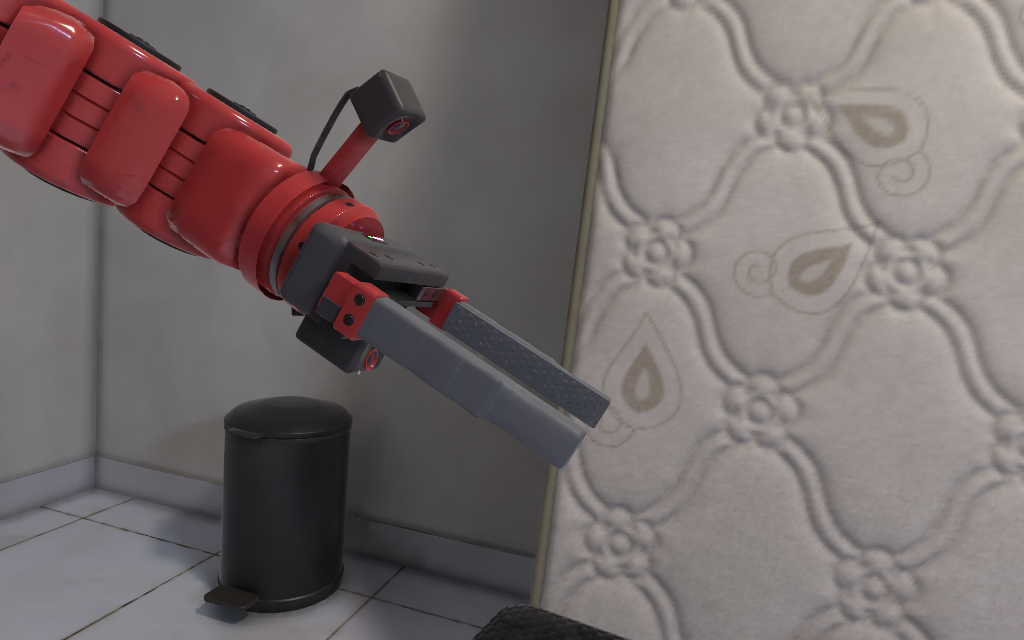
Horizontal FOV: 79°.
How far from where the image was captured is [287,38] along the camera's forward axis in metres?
1.426

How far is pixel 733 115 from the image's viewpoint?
818mm

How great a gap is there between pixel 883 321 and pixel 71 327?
1.790 m

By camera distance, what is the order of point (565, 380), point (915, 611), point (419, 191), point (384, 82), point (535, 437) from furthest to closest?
point (419, 191) > point (915, 611) > point (565, 380) > point (384, 82) > point (535, 437)

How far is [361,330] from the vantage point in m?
0.253

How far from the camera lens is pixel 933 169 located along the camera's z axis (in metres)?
0.759

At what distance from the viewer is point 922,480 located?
73.9cm

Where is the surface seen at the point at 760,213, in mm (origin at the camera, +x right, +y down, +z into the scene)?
(319, -137, 800)

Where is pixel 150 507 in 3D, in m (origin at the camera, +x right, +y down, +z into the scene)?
(-0.935, 0.485, 1.612)

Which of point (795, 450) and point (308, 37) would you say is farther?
point (308, 37)

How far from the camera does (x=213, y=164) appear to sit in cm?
30.1

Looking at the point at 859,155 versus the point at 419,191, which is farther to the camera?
the point at 419,191

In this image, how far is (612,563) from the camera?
2.636 feet

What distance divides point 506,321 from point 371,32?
2.291 feet

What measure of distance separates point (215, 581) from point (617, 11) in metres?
1.310

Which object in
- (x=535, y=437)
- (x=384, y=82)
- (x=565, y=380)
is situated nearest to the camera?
(x=535, y=437)

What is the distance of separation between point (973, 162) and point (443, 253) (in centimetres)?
92.2

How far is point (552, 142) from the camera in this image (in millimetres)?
1255

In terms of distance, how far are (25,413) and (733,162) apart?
168.3cm

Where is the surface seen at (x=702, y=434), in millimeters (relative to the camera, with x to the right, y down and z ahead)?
(243, 146, 796)

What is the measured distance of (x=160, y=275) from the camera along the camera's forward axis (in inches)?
62.51

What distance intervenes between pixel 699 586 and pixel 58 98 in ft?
2.598

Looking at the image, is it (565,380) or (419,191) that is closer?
(565,380)
